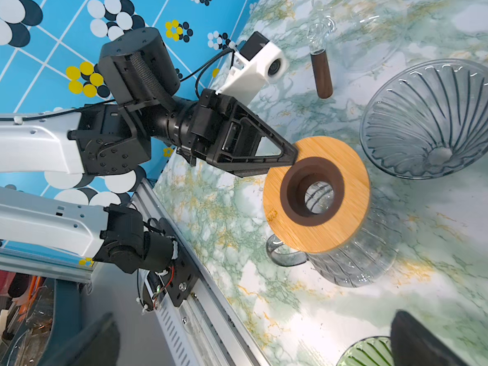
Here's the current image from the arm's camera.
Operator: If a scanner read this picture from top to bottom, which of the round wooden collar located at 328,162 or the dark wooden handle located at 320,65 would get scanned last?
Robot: the round wooden collar
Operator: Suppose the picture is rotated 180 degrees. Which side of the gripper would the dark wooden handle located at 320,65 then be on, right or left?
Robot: left
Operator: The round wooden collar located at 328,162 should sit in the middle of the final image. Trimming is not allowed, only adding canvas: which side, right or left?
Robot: right
